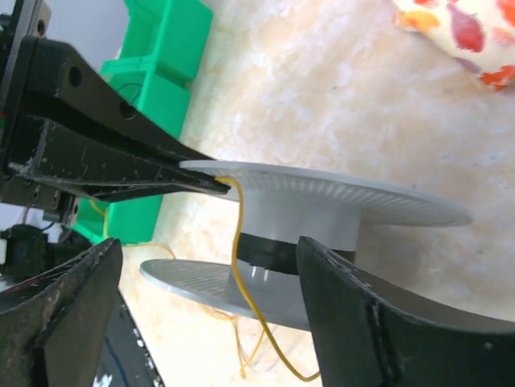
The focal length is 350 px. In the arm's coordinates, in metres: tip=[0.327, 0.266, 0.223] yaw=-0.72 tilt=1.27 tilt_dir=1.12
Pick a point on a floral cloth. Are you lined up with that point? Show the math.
Floral cloth: pixel (498, 34)
Spot straight below the gripper: (287, 259)
Offset right in the image ≈ 0.124 m
Offset up in the image ≈ 0.150 m
Image right, in the arm's axes = (cos(yaw), sin(yaw)) = (cos(-0.72), sin(-0.72)) = (0.752, -0.659)
Image up, in the arm's axes = (-sin(yaw), cos(yaw)) = (0.659, 0.752)
Move = offset right · image right + offset up · image up = 0.124 · (0.752, -0.659) + 0.150 · (0.659, 0.752) = (0.192, 0.031) m
New position = tip + move = (0.327, 0.266) + (0.192, 0.031) = (0.519, 0.297) m
Distance to move = √(0.192² + 0.031²) = 0.194 m
Lined up (within 0.02 m)? 0.194 ≥ 0.02, so no
